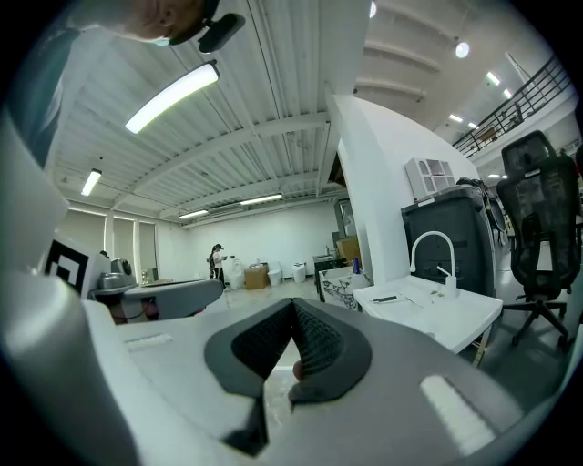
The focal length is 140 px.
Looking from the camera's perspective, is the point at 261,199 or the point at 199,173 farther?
the point at 261,199

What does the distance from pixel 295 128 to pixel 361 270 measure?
193.4 centimetres

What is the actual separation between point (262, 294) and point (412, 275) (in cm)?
335.4

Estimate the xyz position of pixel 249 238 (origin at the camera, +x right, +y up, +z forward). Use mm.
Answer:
(-1513, -277, 4542)

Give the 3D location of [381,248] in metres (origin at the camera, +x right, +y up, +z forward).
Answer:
(0.642, -0.126, 0.904)

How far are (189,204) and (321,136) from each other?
13.119 feet

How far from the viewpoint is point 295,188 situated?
395.5 centimetres

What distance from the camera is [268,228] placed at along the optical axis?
14.840ft

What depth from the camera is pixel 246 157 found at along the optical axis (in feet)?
7.606

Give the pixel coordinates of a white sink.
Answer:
(428, 308)

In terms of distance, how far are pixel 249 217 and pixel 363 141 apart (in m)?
4.207

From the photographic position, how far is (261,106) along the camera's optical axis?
132.3 cm

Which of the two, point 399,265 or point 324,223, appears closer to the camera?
point 399,265

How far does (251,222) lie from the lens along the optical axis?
4.576 metres

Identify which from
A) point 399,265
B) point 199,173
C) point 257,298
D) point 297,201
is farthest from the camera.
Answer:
point 297,201

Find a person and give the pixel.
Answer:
(216,258)

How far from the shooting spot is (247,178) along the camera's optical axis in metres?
3.077

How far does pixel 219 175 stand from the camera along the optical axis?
8.765 feet

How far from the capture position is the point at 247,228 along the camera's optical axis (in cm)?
457.1
